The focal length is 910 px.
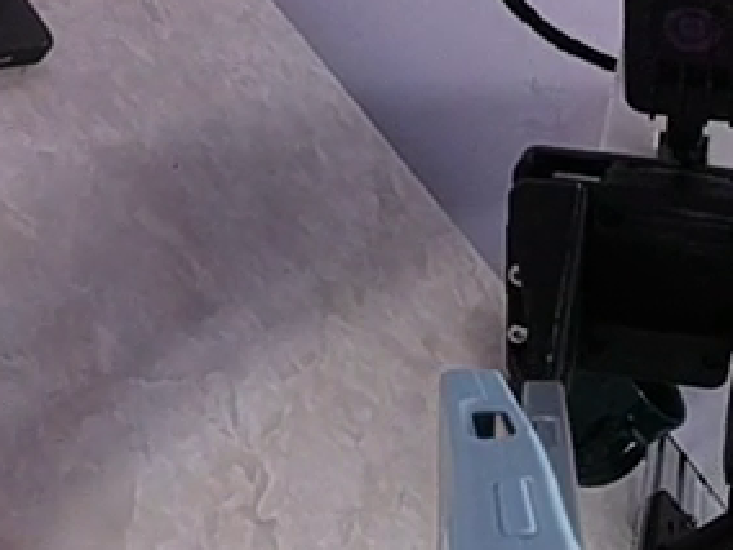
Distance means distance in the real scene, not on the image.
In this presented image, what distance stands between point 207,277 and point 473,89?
0.39 meters

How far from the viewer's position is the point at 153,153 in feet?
1.49

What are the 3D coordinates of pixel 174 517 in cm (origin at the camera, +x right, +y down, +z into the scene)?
(-7.1, 8.6, 31.8)

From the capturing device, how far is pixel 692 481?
748 mm

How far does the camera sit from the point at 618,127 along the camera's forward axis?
0.893 ft

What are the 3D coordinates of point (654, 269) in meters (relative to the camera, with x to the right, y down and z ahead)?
(0.085, -0.002, 0.262)

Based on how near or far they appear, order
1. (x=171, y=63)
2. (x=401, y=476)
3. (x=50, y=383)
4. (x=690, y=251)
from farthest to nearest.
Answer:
(x=171, y=63) > (x=401, y=476) > (x=50, y=383) > (x=690, y=251)

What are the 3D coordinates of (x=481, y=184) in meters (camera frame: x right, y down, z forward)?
(0.096, -0.077, 0.764)

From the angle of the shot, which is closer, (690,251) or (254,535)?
(690,251)

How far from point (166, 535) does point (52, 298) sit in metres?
0.10

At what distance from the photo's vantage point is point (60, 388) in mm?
316

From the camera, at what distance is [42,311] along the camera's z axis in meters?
0.33

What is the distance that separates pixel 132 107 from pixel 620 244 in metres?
0.29

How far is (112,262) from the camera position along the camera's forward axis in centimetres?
37.9

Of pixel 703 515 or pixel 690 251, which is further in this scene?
pixel 703 515

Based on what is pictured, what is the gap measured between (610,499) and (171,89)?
39.0cm

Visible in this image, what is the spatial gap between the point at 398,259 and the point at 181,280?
0.21 metres

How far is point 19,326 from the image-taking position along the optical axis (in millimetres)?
318

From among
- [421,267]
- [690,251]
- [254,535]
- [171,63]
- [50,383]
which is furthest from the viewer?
[421,267]

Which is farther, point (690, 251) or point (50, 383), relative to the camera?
point (50, 383)

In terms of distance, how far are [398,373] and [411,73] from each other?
0.35 meters

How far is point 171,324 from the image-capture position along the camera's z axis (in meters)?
0.39

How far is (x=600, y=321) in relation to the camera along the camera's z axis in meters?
0.28
